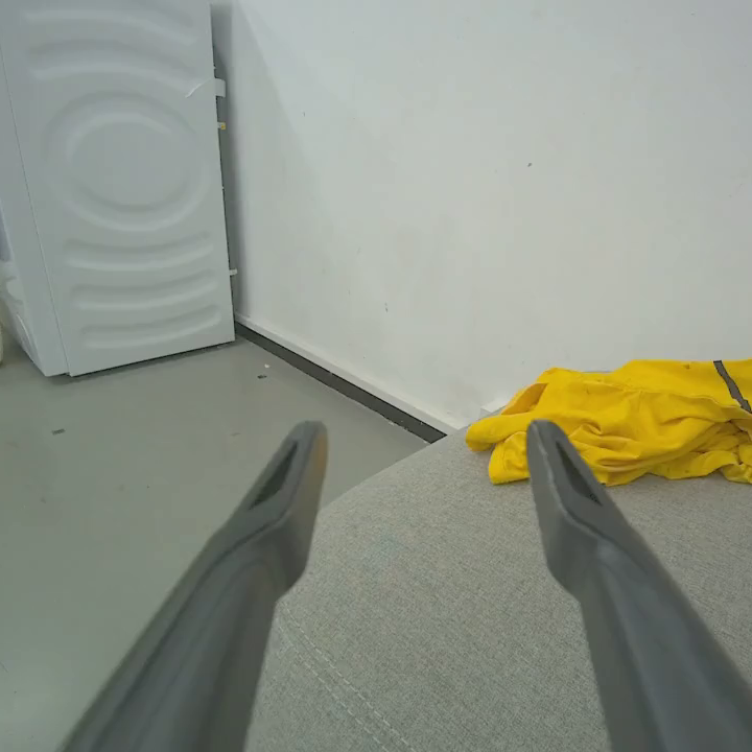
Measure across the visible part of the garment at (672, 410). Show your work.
Physical size ≈ 9.3 cm
Endpoints: (672, 361), (674, 479)
Size in the image = √((674 − 672)² + (479 − 361)²) = 118 px
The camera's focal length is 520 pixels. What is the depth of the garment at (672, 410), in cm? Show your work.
Distance from the camera = focal length × physical size ÷ size in the image = 520 × 9.3 ÷ 118 = 41.0 cm
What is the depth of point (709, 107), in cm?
61.2
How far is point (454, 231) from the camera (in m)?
0.930
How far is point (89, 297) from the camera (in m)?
1.171
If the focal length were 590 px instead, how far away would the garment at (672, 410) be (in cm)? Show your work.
Distance from the camera = focal length × physical size ÷ size in the image = 590 × 9.3 ÷ 118 = 46.5 cm
